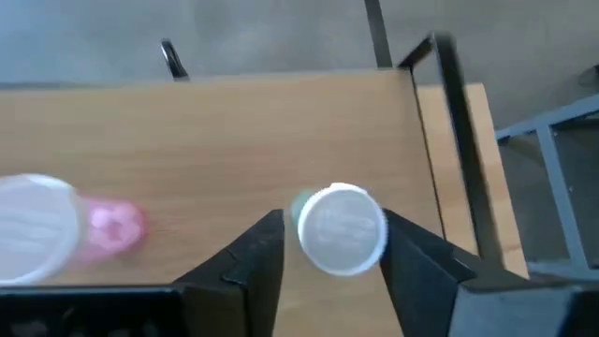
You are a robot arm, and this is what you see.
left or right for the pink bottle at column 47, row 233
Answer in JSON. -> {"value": "left"}
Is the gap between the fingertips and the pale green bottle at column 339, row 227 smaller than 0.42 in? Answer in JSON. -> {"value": false}
